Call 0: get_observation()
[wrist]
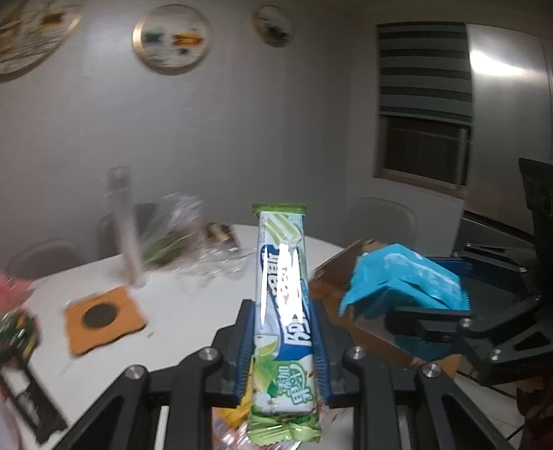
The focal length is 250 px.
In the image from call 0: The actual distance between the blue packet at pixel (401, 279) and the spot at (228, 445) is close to 280 millimetres.
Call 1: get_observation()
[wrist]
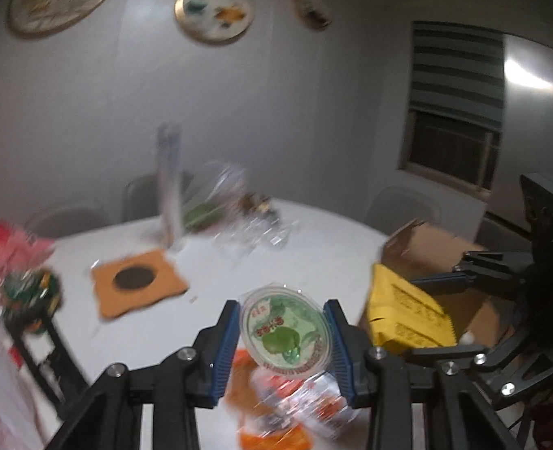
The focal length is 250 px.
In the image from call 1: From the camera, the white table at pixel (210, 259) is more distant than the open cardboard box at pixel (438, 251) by 179 millimetres.
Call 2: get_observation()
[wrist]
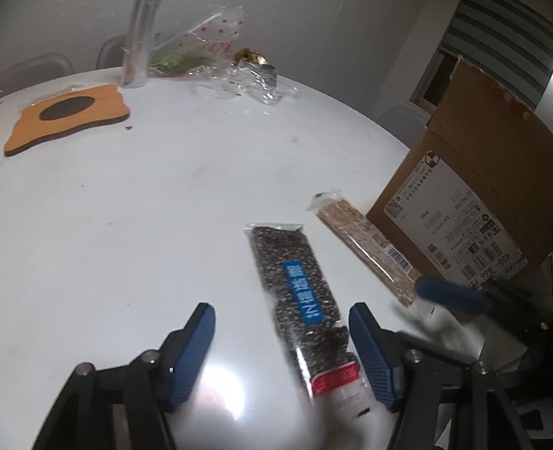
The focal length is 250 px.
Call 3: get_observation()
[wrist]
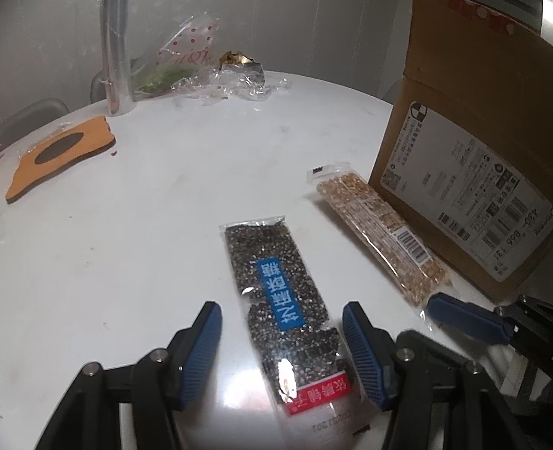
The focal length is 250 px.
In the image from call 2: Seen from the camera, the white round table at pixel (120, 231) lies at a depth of 148 millimetres.
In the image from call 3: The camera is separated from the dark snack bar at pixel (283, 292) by 131 millimetres.
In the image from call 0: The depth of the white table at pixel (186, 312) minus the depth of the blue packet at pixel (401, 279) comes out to 339 millimetres.
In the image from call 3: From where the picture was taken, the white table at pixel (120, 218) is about 173 millimetres away.
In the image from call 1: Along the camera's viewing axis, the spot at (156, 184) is 985 millimetres out.
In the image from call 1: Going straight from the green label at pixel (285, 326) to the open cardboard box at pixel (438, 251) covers 388 millimetres.
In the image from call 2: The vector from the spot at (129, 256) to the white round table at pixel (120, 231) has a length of 24 millimetres.
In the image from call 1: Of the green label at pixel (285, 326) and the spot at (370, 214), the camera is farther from the spot at (370, 214).
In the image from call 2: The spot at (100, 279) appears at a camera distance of 120 millimetres.
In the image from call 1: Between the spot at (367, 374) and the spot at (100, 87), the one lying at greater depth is the spot at (100, 87).
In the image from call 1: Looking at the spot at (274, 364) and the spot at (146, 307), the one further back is the spot at (146, 307).
